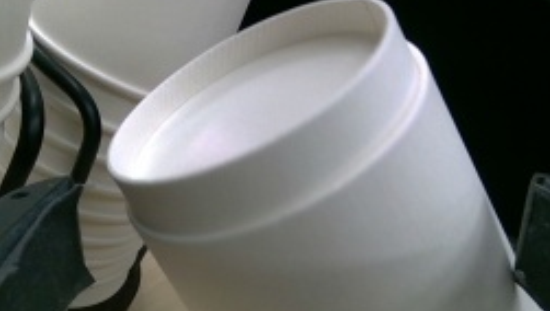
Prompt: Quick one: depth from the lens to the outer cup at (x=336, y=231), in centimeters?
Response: approximately 7.3 cm

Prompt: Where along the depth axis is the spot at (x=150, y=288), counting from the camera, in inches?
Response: approximately 11.3 in

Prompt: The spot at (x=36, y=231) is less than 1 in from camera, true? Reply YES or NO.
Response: NO

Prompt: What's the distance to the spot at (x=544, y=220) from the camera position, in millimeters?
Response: approximately 84 mm

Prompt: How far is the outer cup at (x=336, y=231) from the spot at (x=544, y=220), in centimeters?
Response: approximately 3.9 cm

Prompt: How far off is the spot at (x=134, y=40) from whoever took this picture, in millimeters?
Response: approximately 173 mm

